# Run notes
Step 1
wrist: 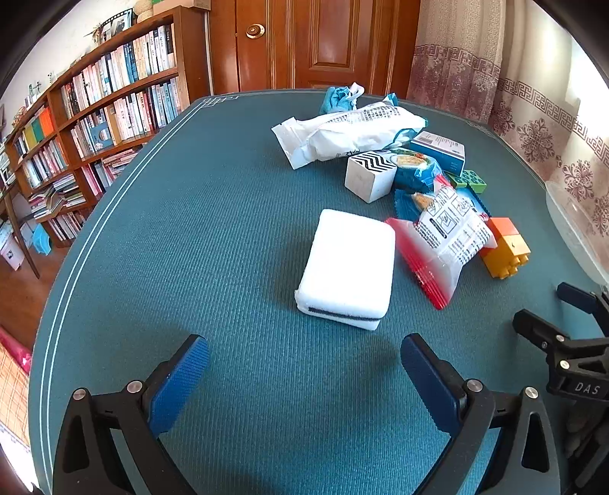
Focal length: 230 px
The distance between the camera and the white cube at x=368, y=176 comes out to 0.17 metres.
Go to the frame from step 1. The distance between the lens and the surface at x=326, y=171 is 0.21 metres.
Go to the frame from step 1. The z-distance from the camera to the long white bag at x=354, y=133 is 0.17 metres.
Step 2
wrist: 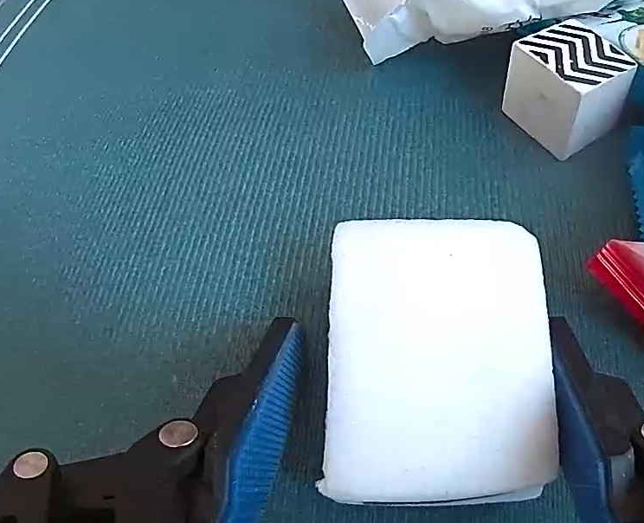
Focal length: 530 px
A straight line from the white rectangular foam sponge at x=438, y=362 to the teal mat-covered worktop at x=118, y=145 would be 0.14 metres long.
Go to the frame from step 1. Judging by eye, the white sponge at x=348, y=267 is 0.11 metres from the camera.
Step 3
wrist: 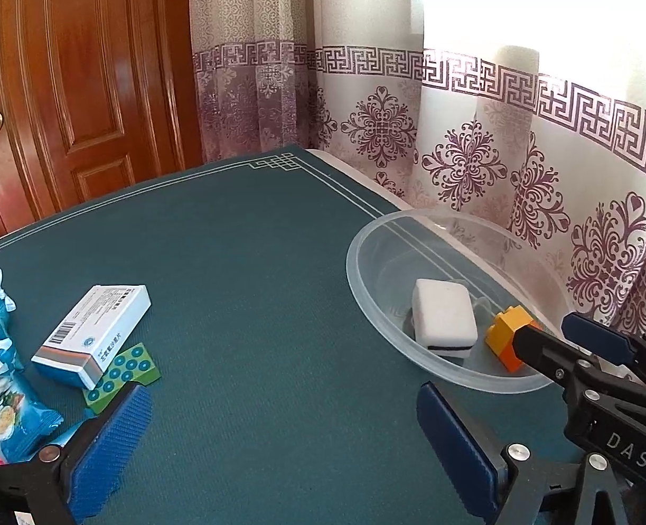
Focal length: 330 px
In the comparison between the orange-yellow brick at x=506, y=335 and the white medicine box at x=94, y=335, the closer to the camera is the white medicine box.
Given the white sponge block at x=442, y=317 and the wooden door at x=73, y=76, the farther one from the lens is the wooden door.
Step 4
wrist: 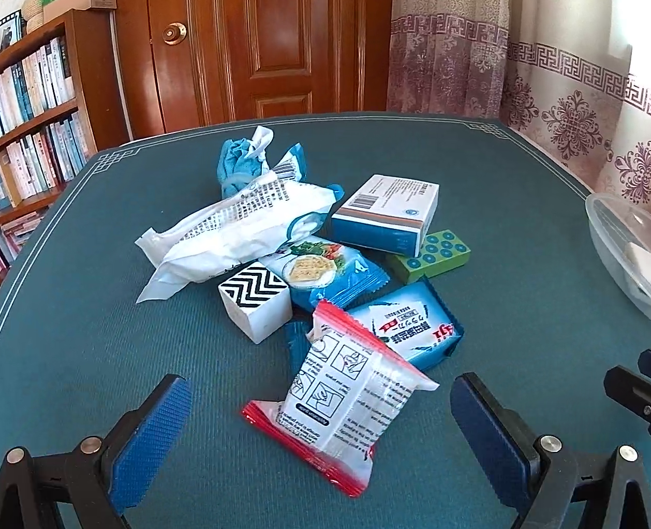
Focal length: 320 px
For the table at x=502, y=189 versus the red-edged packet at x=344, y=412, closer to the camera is the red-edged packet.
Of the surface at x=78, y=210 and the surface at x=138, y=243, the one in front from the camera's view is the surface at x=138, y=243.
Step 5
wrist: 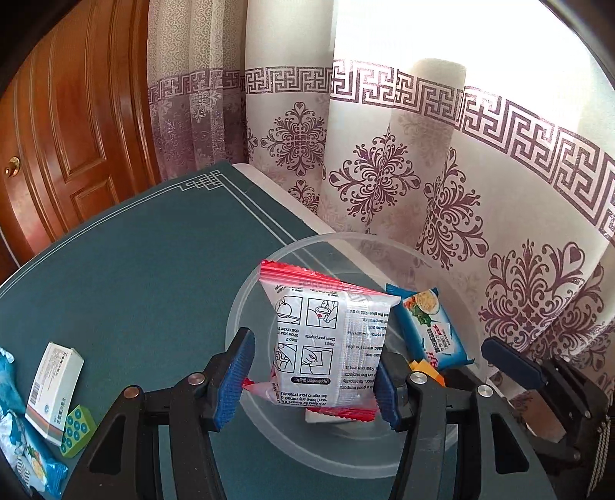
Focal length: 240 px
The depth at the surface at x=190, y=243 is 0.27 metres.
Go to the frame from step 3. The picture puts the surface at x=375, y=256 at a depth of 0.31 metres.
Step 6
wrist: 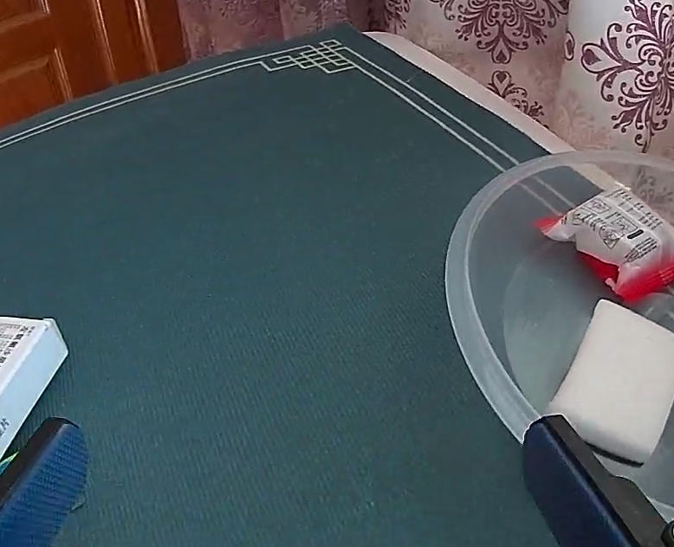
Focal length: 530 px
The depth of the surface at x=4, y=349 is 0.20 metres.
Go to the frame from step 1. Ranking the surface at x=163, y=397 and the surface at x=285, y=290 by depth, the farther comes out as the surface at x=285, y=290.
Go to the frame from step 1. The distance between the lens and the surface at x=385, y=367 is 0.11 metres.
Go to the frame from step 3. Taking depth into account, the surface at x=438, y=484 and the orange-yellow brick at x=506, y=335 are 0.13 metres apart.
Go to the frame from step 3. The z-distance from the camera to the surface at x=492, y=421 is 0.19 metres.
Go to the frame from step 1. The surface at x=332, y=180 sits 0.20 metres from the camera.
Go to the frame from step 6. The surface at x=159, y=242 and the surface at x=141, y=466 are 0.14 metres apart.
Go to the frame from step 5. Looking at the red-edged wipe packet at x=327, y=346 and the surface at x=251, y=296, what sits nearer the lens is the red-edged wipe packet at x=327, y=346.
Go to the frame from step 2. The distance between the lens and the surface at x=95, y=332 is 0.14 metres.
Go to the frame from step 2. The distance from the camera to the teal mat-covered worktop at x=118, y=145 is 0.18 metres.
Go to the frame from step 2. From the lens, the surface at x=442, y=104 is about 0.18 metres away.
